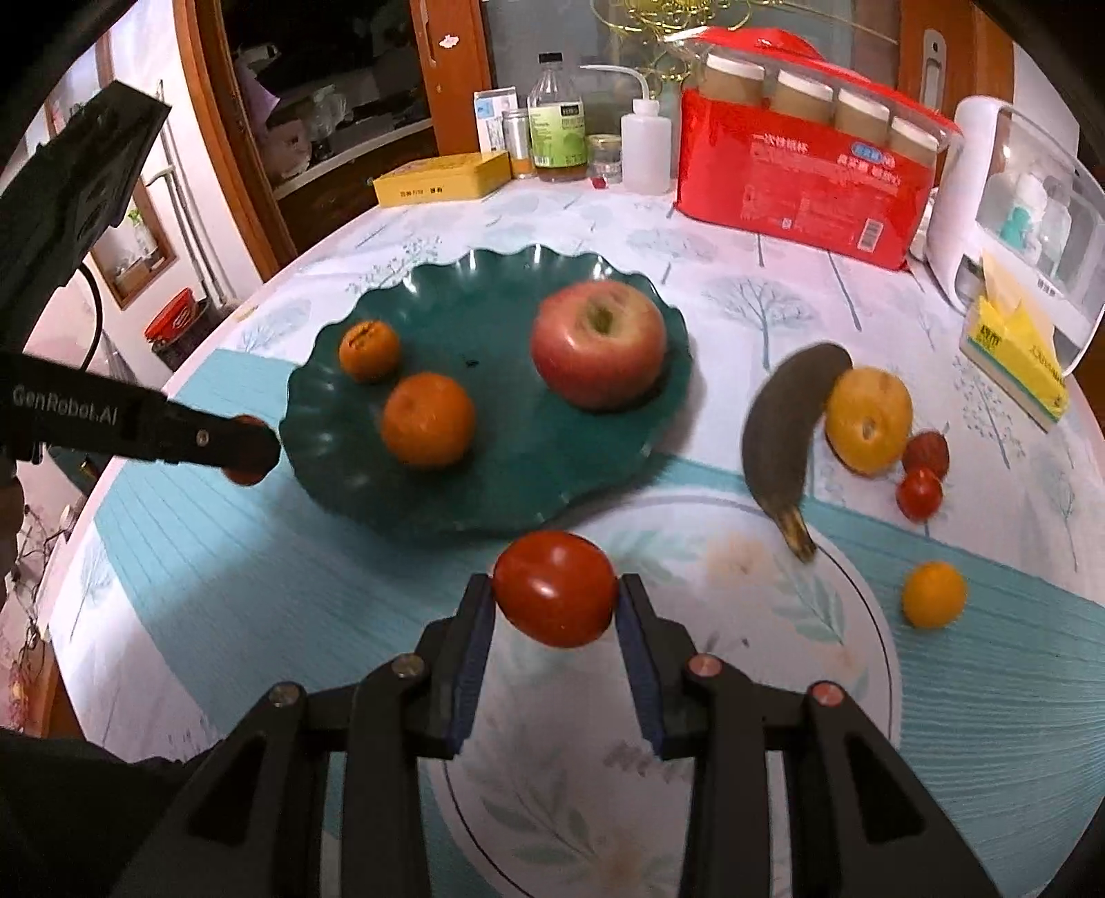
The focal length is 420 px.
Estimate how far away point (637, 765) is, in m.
0.13
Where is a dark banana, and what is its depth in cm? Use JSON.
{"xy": [780, 428], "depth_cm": 17.6}
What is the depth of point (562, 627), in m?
0.11
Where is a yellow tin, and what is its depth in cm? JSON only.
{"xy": [442, 177], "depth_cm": 44.4}
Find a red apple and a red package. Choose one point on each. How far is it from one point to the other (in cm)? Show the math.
Red apple: pixel (599, 342), depth ≈ 17.7 cm
Red package: pixel (800, 186), depth ≈ 28.8 cm
Offset across the image ≈ 31.7 cm
Depth offset = 28.8 − 17.7 = 11.1 cm
Distance = √(offset across the image² + depth offset²) = √(31.7² + 11.1²) = 33.6 cm
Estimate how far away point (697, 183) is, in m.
0.34
